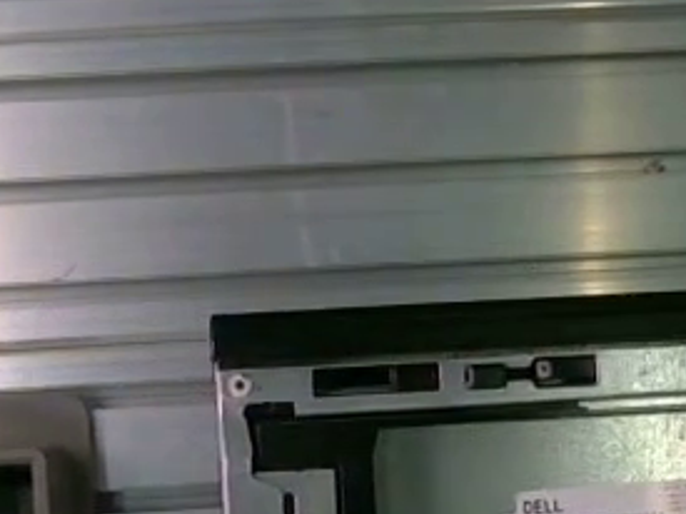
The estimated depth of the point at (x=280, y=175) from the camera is 38 cm.
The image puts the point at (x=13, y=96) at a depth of 38 cm.
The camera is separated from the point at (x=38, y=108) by 38 cm.
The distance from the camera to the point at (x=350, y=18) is 40 cm.
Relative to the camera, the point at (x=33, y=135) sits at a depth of 38 cm.
